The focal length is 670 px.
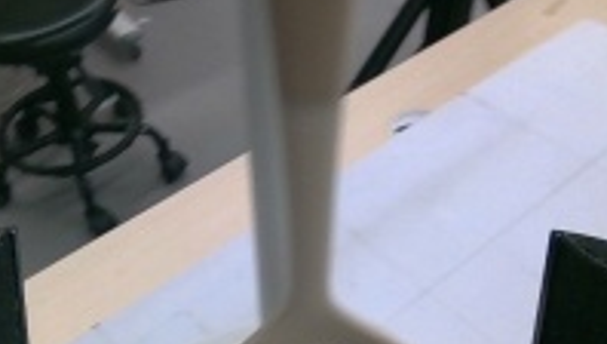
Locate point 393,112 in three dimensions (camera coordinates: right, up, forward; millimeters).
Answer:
(82, 54, 647)

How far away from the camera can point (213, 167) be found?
1.559 metres

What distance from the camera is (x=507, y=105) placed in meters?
0.643

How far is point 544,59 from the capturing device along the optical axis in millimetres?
697

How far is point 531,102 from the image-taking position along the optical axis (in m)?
0.648

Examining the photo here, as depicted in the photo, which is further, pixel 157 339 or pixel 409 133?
pixel 409 133

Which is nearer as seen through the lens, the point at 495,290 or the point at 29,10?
the point at 495,290

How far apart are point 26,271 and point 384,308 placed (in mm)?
1064

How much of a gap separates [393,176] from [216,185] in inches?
5.92

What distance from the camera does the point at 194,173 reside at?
1538mm

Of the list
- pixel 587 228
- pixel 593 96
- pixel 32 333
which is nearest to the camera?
pixel 32 333

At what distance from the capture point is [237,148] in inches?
63.38

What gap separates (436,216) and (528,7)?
36.1cm

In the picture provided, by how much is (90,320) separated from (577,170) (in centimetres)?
41.0

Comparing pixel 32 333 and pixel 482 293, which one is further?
pixel 482 293

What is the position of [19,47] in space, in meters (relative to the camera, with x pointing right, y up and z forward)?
(-0.494, 0.217, 1.128)

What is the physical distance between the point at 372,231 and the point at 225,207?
0.400ft

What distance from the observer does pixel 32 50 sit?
3.727ft

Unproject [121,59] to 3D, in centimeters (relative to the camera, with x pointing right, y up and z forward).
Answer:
(-51.9, 31.5, 186.7)

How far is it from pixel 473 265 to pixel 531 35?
34.2cm

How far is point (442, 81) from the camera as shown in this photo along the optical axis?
0.685 m

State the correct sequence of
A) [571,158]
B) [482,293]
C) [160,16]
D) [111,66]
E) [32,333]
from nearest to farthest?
1. [32,333]
2. [482,293]
3. [571,158]
4. [111,66]
5. [160,16]

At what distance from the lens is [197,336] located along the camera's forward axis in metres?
0.451
